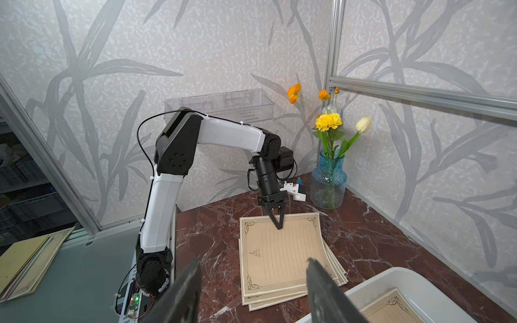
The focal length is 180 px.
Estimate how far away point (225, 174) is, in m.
0.81
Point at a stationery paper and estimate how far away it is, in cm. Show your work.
Location: (275, 251)
Endpoints: (240, 257), (323, 244)
Apparent size = sqrt((323 - 240)^2 + (257 - 244)^2) = 84 px
Physical size: about 25.7 cm
Distance = focal length * physical size / apparent size = 180 * 25.7 / 84 = 55.1 cm
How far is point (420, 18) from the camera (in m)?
0.45
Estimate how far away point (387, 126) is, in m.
0.59
